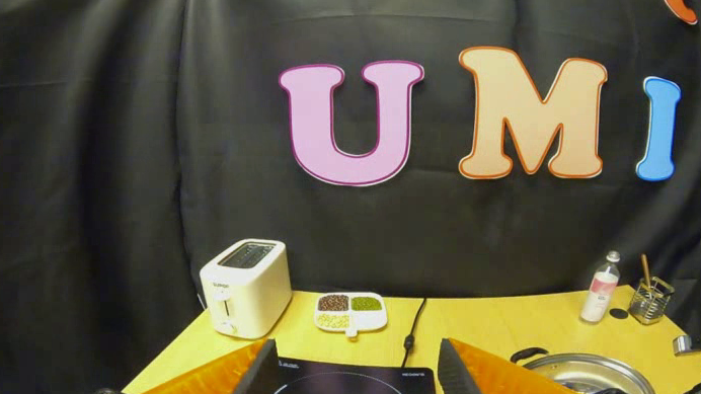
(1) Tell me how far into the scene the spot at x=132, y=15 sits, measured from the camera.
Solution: Roughly 21.0 inches.
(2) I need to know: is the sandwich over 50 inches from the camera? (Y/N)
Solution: I can't spot any sandwich.
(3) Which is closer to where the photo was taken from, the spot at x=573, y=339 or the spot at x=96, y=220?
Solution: The spot at x=573, y=339, it seems.
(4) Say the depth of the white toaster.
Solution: About 20.7 inches.
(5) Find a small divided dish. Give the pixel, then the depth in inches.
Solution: x=351, y=313, 25.6 inches
